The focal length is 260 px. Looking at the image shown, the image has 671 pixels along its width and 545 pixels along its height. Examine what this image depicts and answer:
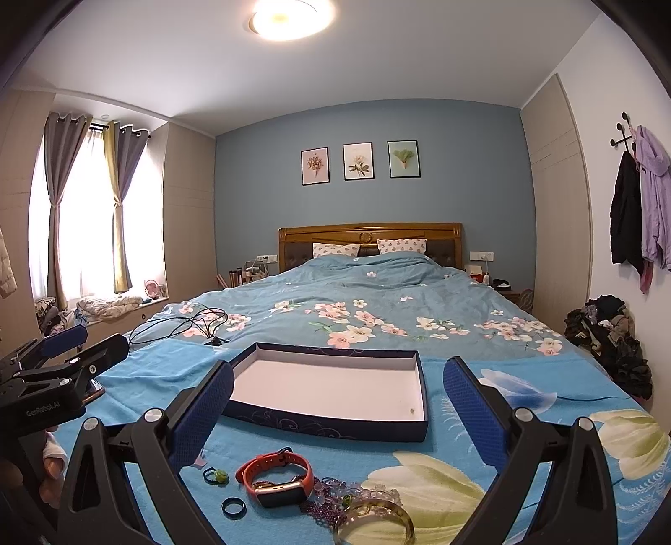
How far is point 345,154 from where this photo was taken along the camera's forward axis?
2.346 metres

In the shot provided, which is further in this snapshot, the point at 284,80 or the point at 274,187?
the point at 274,187

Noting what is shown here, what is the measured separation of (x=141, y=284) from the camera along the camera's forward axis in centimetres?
217.8

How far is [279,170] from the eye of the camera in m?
2.543

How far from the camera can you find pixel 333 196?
246.2 centimetres

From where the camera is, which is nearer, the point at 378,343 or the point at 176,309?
the point at 378,343

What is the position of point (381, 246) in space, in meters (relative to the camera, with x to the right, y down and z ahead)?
(0.398, -0.389, 2.251)

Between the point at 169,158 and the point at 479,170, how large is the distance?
3.149m

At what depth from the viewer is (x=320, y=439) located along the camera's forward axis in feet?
0.846

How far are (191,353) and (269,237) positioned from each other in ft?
7.843

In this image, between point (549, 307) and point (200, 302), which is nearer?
point (200, 302)

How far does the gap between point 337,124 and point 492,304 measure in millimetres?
2308

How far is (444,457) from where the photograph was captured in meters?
0.210

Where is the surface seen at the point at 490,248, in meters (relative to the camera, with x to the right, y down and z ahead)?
(1.488, -0.406, 2.172)

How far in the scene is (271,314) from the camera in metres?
0.963

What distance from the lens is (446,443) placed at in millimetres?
230

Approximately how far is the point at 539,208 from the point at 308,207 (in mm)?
2387

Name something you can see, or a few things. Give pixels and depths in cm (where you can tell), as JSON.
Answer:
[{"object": "orange watch", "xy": [276, 476], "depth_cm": 20.0}, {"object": "shallow box", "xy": [331, 387], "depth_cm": 37.1}, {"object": "bangle", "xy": [373, 521]}]
